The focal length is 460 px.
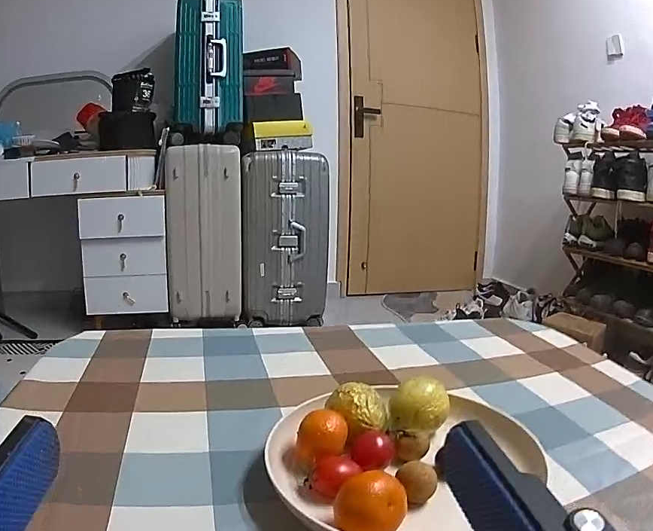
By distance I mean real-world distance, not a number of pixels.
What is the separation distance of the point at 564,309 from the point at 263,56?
6.217ft

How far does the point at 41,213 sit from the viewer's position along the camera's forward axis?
2123mm

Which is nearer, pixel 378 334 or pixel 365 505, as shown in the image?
pixel 365 505

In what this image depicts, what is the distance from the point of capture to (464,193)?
309.8 cm

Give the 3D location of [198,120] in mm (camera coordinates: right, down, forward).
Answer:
(-536, -636, 1887)

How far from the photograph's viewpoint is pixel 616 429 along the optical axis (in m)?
0.39

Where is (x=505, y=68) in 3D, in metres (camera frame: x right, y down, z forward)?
(1.333, -1.403, 2.968)

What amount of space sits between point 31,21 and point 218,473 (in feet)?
9.11

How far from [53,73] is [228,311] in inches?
66.18

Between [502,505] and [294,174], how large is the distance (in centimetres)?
195.7

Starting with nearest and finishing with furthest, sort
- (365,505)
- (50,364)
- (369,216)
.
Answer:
(365,505) → (50,364) → (369,216)

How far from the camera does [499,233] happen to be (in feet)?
10.37

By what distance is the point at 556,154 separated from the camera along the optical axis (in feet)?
8.38

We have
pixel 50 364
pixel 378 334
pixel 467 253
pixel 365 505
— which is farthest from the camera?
pixel 467 253

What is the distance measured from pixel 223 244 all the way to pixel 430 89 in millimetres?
1840

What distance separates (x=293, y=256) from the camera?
6.679 ft

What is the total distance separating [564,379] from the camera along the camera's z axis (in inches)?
20.33

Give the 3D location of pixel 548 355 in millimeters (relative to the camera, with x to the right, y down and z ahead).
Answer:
(321, 121, 600)

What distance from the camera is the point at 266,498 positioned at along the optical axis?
299mm

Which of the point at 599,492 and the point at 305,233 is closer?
the point at 599,492

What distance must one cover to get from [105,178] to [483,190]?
2471mm

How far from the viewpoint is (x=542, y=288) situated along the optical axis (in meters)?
2.69
